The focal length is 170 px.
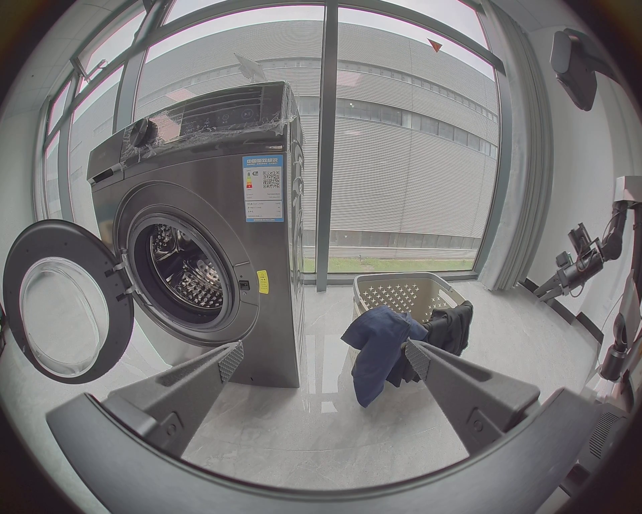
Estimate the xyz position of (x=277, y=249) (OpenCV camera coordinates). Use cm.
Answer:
(-7.8, -1.2, 30.9)

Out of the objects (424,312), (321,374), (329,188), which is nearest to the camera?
(321,374)

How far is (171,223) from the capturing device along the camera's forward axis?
0.929 ft

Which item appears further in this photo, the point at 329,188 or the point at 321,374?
the point at 329,188

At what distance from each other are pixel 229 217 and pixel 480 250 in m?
1.895

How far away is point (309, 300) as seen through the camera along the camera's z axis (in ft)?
3.409

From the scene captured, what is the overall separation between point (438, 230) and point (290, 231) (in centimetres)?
129.7

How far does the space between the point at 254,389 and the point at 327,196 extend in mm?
929

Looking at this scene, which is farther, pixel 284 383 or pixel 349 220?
pixel 349 220

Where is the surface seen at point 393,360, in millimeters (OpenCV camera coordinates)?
(187, 268, 388)

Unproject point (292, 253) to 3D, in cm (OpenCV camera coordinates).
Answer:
(-5.5, -0.6, 34.0)

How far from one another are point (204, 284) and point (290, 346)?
408 mm

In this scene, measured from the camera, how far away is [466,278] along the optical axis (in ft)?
4.197

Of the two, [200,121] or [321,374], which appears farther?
[321,374]

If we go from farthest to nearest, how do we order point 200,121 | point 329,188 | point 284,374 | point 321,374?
1. point 329,188
2. point 321,374
3. point 284,374
4. point 200,121

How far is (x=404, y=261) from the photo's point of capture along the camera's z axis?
1261mm

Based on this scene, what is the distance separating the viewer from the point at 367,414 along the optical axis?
450 millimetres

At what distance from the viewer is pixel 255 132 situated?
220 mm

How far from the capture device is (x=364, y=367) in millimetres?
420

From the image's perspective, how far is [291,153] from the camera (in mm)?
262

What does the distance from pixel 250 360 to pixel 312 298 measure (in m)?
0.626

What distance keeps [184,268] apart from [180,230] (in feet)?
1.492

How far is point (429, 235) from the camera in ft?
3.876
